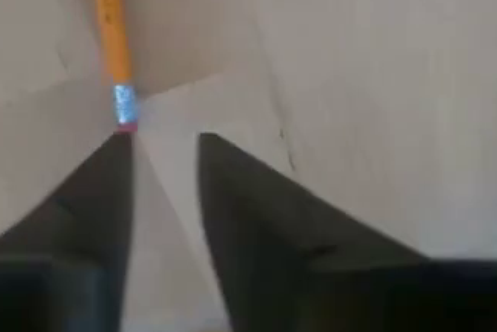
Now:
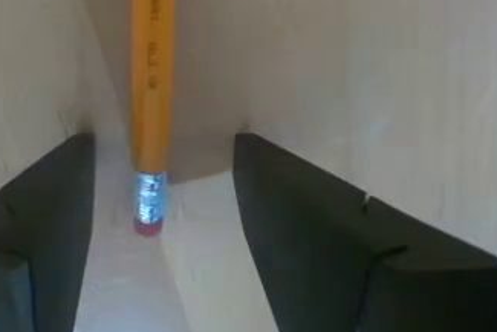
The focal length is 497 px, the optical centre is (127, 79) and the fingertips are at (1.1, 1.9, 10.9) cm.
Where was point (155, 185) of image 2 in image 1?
[124, 93]
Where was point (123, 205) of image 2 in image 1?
[109, 114]
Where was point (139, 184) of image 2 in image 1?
[115, 94]
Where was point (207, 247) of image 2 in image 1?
[174, 143]
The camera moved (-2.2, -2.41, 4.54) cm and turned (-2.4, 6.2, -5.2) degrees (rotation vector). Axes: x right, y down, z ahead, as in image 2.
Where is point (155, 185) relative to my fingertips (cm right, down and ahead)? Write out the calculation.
Same point in image 1: (124, 93)
Lens distortion: small
Without the rotation = (124, 93) rotated by (2.4, -6.2, 5.2) degrees = (70, 69)
Disparity in y = 69 - 185 = -116 px
Pixels from centre = 69 - 79 = -10 px
Depth = (focal length * move down - pixels from centre * move ahead) / disparity = (497 * (-2.41) - (-10) * 4.54) / (-116) = (-1197.77 - (-45.4)) / (-116) = -1152.37 / (-116) = 9.9 cm
Right of the camera = (x - centre x) * depth / focal length = (155 - 127) * 9.9 / 497 = 0.6 cm
Down from the camera = (y - centre y) * depth / focal length = (185 - 79) * 9.9 / 497 = 2.1 cm
From the fingertips = (right, down, depth) - fingertips = (0.6, 2.1, 9.9) - (1.1, 1.9, 10.9) = (-0.5, 0.2, -1.0) cm
Between the fingers? yes
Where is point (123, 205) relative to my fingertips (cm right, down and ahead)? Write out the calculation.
Same point in image 1: (109, 114)
Lens distortion: small
Without the rotation = (109, 114) rotated by (2.4, -6.2, 5.2) degrees = (53, 89)
Disparity in y = 89 - 205 = -116 px
Pixels from centre = 89 - 79 = 10 px
Depth = (focal length * move down - pixels from centre * move ahead) / disparity = (497 * (-2.41) - 10 * 4.54) / (-116) = (-1197.77 - 45.4) / (-116) = -1243.17 / (-116) = 10.7 cm
Right of the camera = (x - centre x) * depth / focal length = (123 - 127) * 10.7 / 497 = -0.1 cm
Down from the camera = (y - centre y) * depth / focal length = (205 - 79) * 10.7 / 497 = 2.7 cm
From the fingertips = (right, down, depth) - fingertips = (-0.1, 2.7, 10.7) - (1.1, 1.9, 10.9) = (-1.2, 0.8, -0.2) cm
Between the fingers? yes
